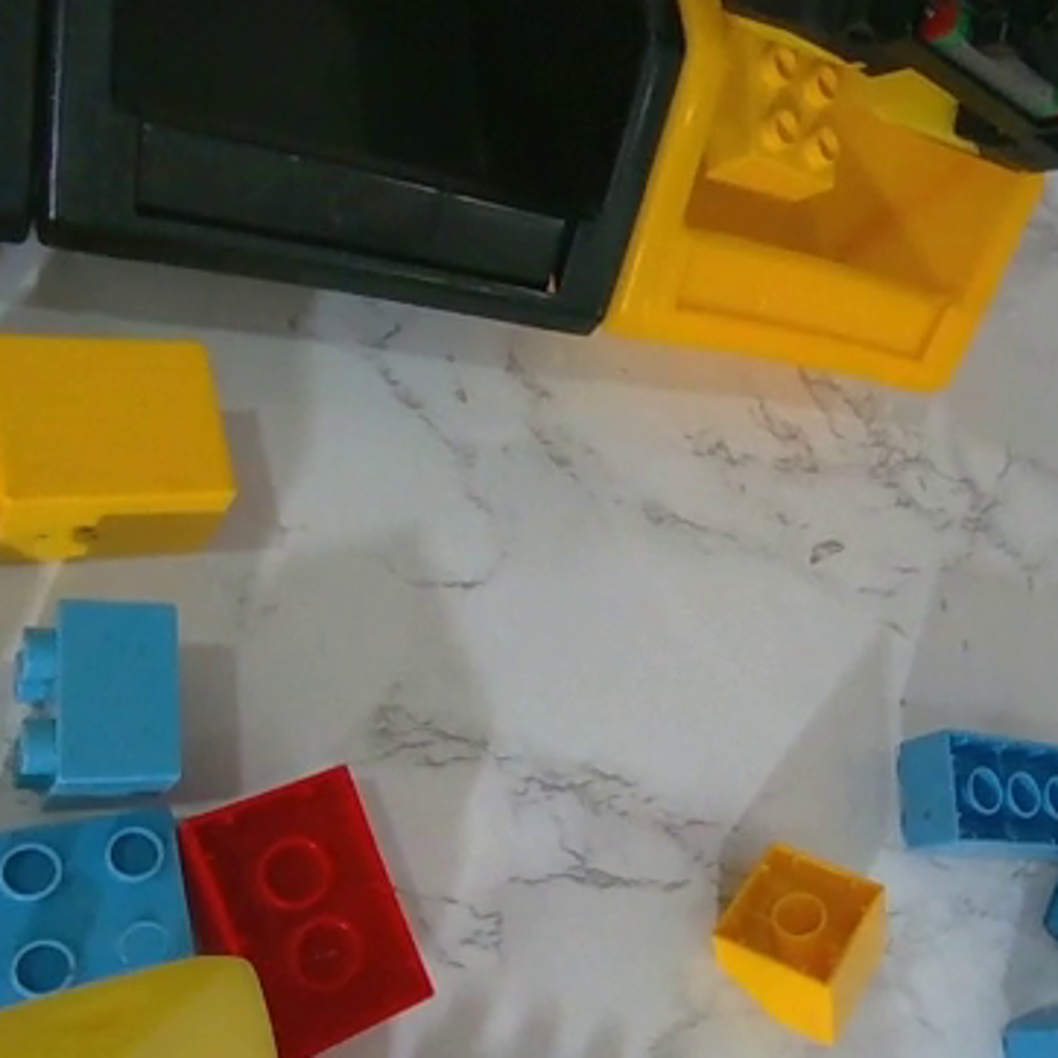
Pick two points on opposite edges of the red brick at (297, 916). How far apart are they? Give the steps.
True size ≈ 4.8 cm
Opposite edges: (251, 795), (345, 1041)
Size in pixels = √((345 − 251)² + (1041 − 795)²) = 263 px
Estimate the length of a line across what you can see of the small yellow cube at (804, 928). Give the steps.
True size ≈ 4.0 cm
Opposite edges: (764, 1010), (836, 866)
Size in pixels = √((836 − 764)² + (1010 − 866)²) = 161 px
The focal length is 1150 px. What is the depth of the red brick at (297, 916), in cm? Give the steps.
Distance = focal length × true size ÷ size in pixels = 1150 × 4.8 ÷ 263 = 21.0 cm
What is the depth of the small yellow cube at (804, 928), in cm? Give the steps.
Distance = focal length × true size ÷ size in pixels = 1150 × 4.0 ÷ 161 = 28.6 cm
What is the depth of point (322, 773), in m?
0.22
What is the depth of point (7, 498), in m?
0.19
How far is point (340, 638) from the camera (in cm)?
25.0
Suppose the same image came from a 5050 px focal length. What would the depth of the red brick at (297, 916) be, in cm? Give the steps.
Distance = focal length × true size ÷ size in pixels = 5050 × 4.8 ÷ 263 = 92.2 cm
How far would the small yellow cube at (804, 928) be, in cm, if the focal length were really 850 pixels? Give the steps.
Distance = focal length × true size ÷ size in pixels = 850 × 4.0 ÷ 161 = 21.1 cm
